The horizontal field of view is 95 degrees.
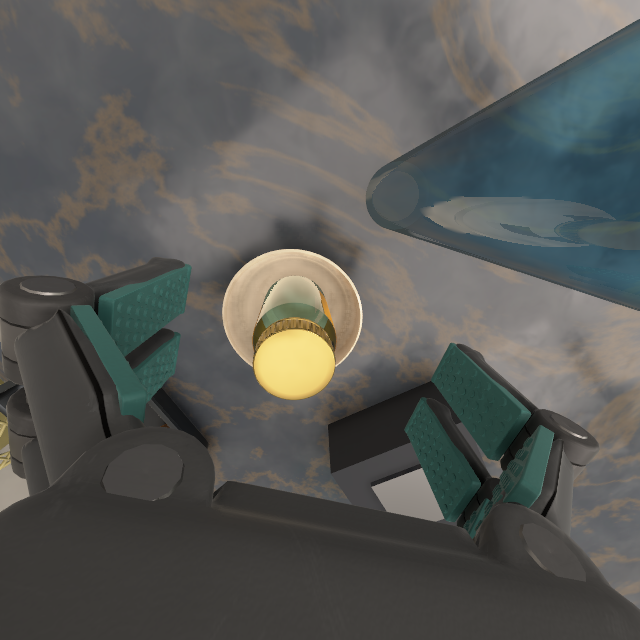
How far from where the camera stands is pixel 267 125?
0.241m

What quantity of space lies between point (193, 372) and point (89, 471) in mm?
318

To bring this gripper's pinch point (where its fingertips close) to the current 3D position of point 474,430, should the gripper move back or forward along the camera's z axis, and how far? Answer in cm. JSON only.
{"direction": "back", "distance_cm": 2.8}

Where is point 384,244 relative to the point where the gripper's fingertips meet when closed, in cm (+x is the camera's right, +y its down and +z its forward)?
(6.5, -8.9, 14.9)

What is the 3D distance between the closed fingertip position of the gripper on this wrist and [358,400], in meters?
0.234

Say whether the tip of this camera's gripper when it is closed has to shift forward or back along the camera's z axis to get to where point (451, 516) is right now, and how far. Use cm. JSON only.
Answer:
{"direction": "back", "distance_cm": 2.7}

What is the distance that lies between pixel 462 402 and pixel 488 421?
0.050 feet

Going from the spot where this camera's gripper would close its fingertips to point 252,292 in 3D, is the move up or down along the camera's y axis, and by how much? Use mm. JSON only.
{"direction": "up", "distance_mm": 43}

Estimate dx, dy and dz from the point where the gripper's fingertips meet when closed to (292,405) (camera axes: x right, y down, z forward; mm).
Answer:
(-29, 84, 216)

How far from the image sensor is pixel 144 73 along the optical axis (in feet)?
0.744

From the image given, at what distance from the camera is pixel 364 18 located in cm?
21.7

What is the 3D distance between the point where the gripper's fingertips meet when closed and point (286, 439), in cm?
27.2

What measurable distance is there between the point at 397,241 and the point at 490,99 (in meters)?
0.129

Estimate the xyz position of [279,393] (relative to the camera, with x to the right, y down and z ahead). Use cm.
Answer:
(-2.6, 4.7, 18.4)

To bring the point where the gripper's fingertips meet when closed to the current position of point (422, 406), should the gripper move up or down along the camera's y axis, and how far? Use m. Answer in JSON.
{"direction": "down", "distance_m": 0.023}

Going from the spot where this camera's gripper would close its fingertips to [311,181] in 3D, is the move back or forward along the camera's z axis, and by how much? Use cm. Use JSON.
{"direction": "forward", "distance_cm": 12.9}

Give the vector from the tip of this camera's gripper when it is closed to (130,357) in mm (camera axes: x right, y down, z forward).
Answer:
(-60, -4, -30)

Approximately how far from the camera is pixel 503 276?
0.954 feet

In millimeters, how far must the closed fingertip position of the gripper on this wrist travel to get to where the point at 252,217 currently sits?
187

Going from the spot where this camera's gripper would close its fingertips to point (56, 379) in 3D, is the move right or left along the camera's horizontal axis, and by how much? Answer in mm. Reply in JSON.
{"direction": "left", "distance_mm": 40}
